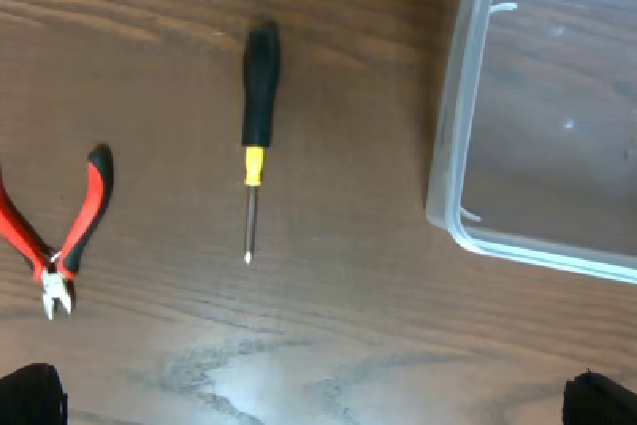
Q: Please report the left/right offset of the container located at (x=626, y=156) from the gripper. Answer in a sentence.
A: The sideways correction needed to align the end effector with the container located at (x=626, y=156) is 8 in right.
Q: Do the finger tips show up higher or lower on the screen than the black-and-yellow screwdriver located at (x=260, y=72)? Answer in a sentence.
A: The finger tips are lower in the frame.
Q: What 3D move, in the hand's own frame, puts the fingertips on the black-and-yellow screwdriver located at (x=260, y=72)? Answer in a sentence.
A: The gripper-frame move from the fingertips to the black-and-yellow screwdriver located at (x=260, y=72) is 1 in left, 0 in up and 10 in forward.
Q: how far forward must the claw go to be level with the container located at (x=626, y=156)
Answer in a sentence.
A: The fingertips would come level with the container located at (x=626, y=156) after a forward move of 10 in.
